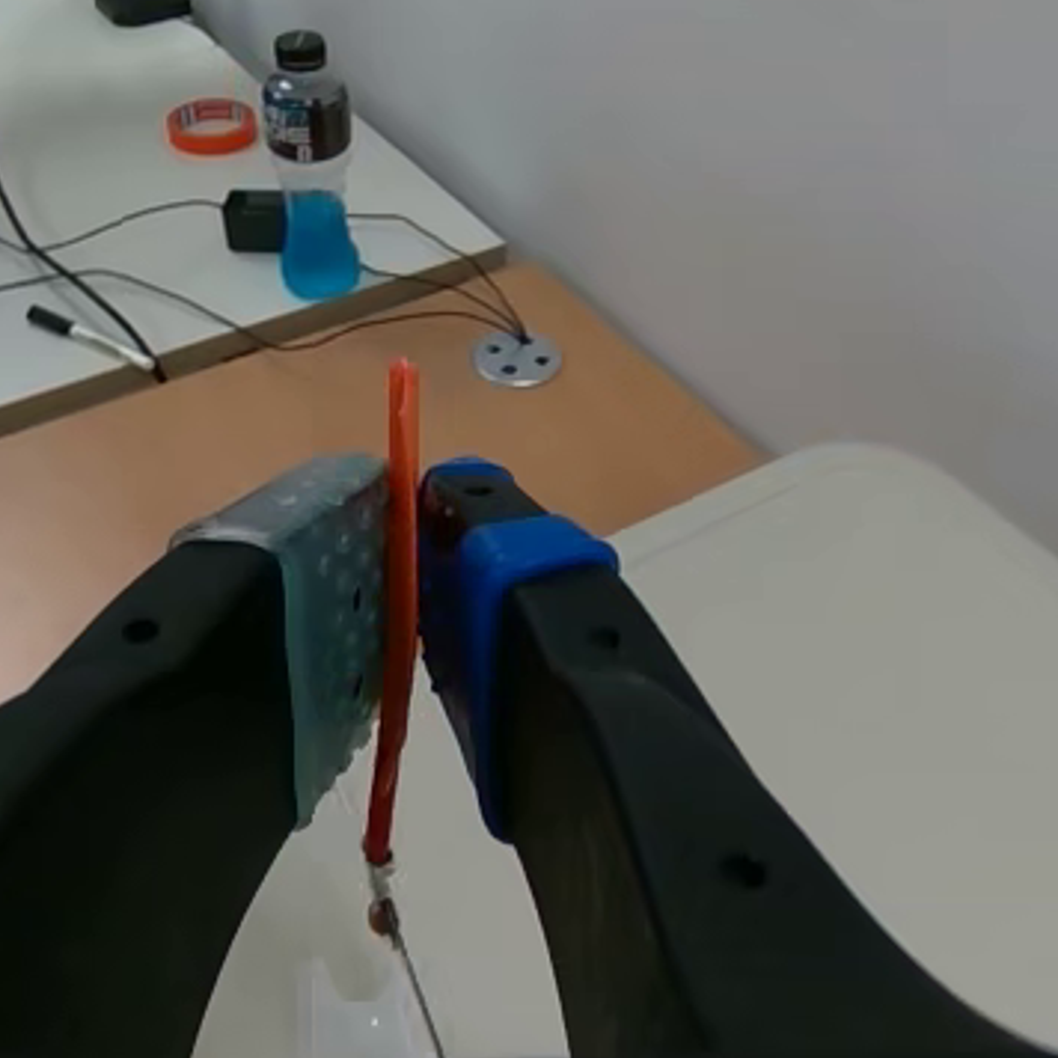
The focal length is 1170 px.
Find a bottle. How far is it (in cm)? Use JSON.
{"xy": [307, 102], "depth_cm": 88.3}
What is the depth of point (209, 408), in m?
0.90
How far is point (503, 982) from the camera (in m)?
0.39
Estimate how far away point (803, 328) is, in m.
0.81
